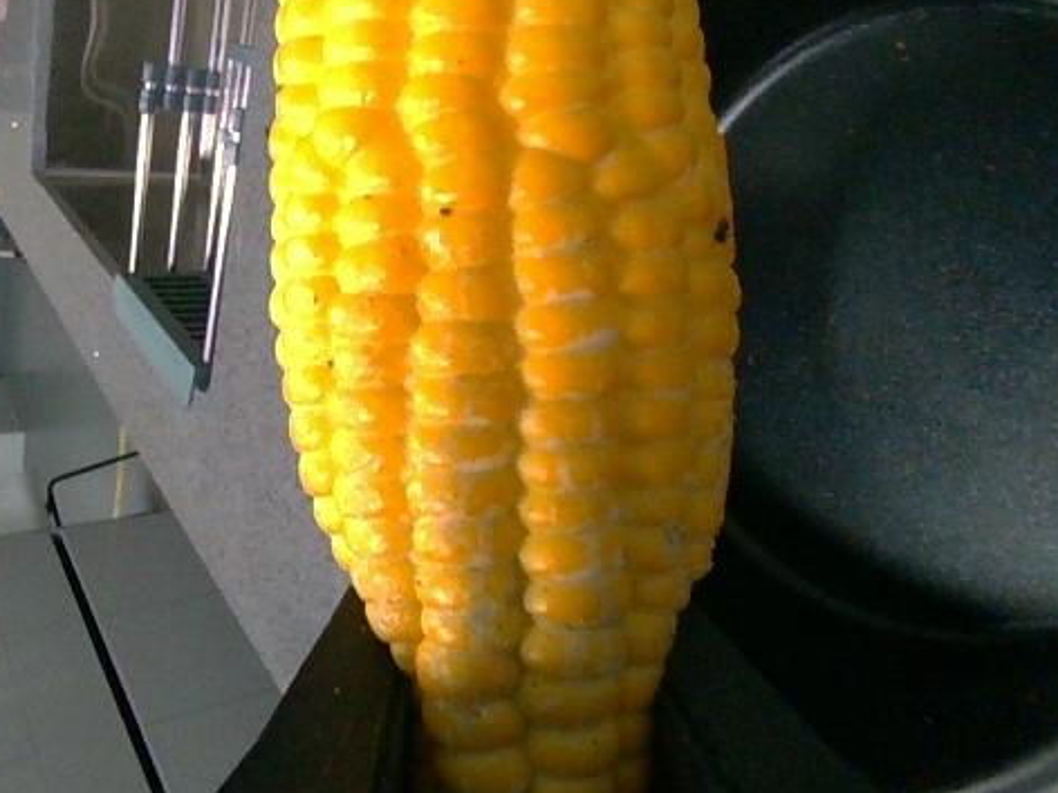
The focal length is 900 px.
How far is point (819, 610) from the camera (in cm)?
22.5
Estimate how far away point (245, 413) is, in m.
0.539
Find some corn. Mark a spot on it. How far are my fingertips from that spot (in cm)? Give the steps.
Where the fingertips would meet: at (474, 540), depth: about 10.0 cm
Corn: at (505, 301), depth: about 6.9 cm
Forward = object depth - fingertip depth = 6.9 - 10.0 = -3.1 cm
Right of the fingertips: about 0.0 cm
Down from the fingertips: about -2.6 cm
Distance = sqrt(forward^2 + right^2 + down^2) = sqrt((-3.1)^2 + 0.0^2 + (-2.6)^2) = 4.0 cm
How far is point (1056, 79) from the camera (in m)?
0.175
